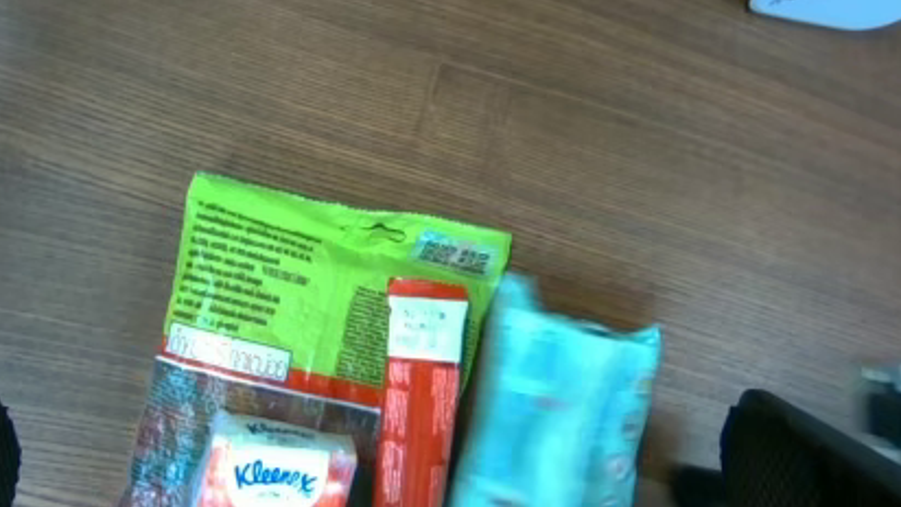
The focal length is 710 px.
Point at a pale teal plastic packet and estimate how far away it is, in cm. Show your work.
Position in the image: (543, 475)
Opposite edges: (474, 421), (636, 458)
Span in pixels = sqrt((636 - 474)^2 + (458 - 421)^2) = 166 px
Real span ≈ 7.1 cm
Distance from the camera = focal length * real span / span in pixels = 710 * 7.1 / 166 = 30.4 cm
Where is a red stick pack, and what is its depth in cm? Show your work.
Position in the image: (427, 302)
Opposite edges: (381, 424), (451, 429)
Span in pixels = sqrt((451 - 381)^2 + (429 - 424)^2) = 70 px
Real span ≈ 2.8 cm
Distance from the camera = focal length * real span / span in pixels = 710 * 2.8 / 70 = 28.4 cm
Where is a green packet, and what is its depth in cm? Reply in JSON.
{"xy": [291, 258], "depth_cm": 28.8}
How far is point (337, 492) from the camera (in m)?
0.250
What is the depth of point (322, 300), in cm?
28.8
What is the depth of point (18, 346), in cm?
28.2
